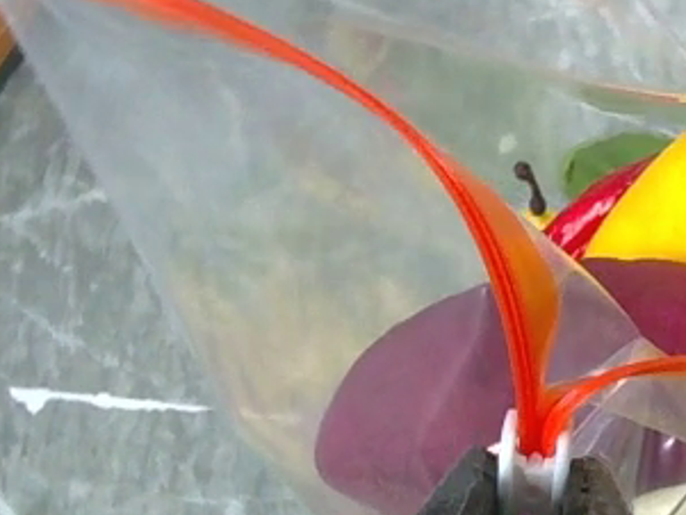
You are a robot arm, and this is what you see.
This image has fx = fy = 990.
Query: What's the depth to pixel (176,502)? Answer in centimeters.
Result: It's roughly 40.1 centimeters from the lens.
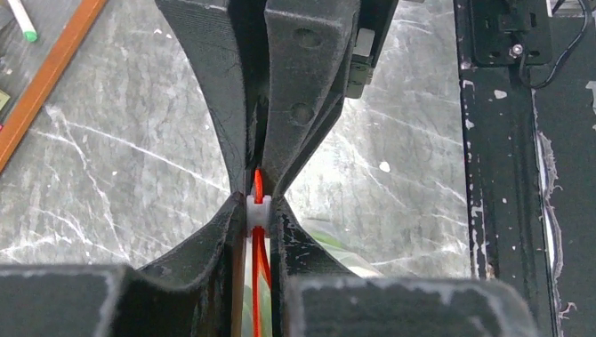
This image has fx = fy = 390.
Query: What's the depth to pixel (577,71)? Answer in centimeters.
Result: It's roughly 36.8 centimeters from the lens.
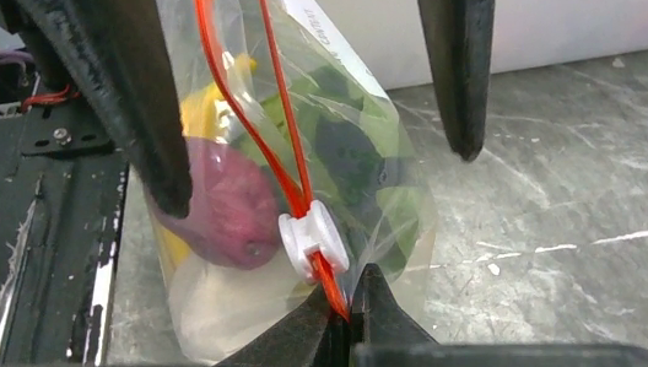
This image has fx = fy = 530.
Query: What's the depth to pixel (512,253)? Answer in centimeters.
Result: It's roughly 35.9 centimeters from the lens.
